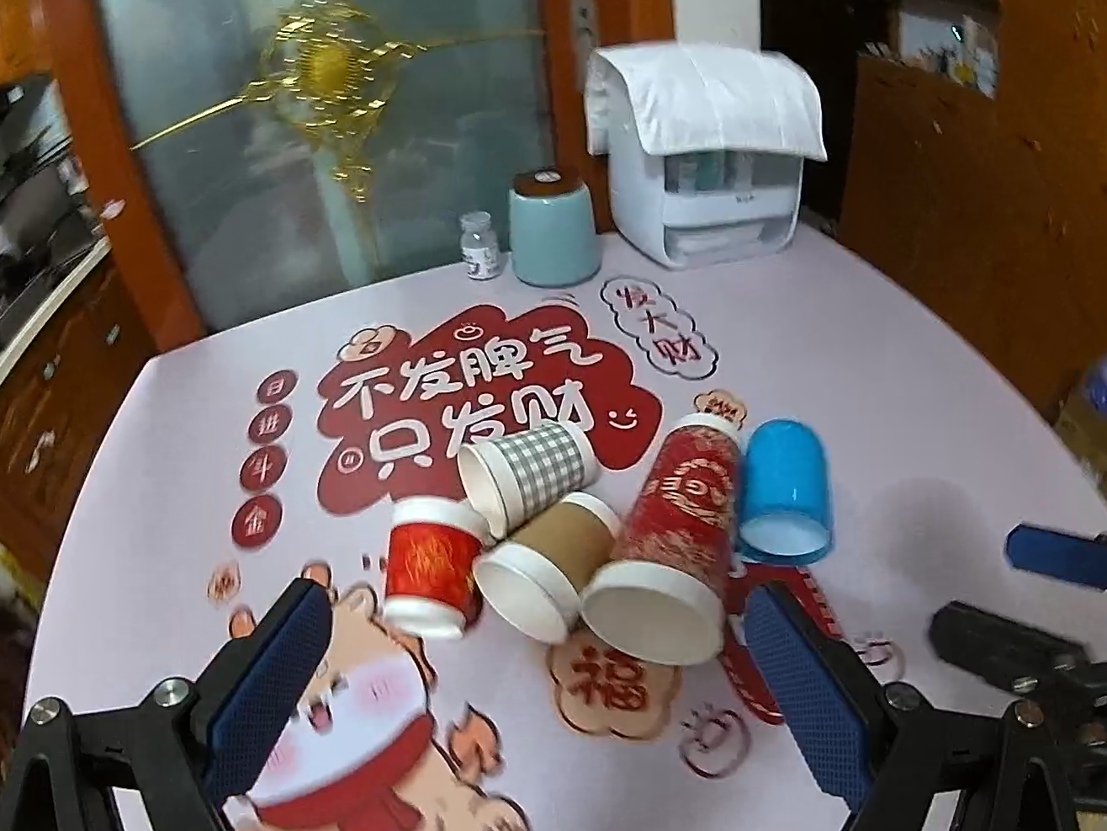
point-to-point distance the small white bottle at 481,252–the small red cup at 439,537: 46 cm
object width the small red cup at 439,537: 6 cm
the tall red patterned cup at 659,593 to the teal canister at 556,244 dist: 47 cm
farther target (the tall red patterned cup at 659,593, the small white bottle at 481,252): the small white bottle
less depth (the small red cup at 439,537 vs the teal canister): the small red cup
